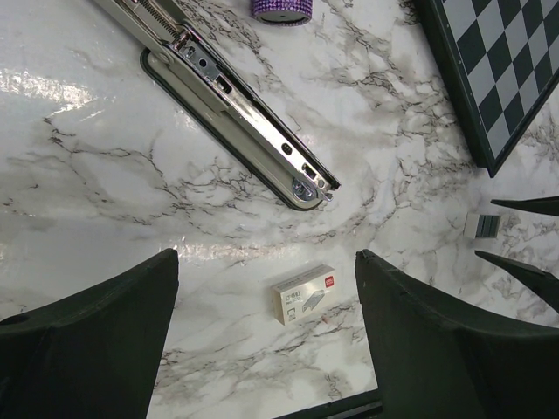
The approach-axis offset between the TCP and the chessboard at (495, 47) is 25.8 cm.
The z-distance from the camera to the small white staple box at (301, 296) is 27.1 cm.
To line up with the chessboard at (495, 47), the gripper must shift right.
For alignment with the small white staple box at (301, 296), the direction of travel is right.
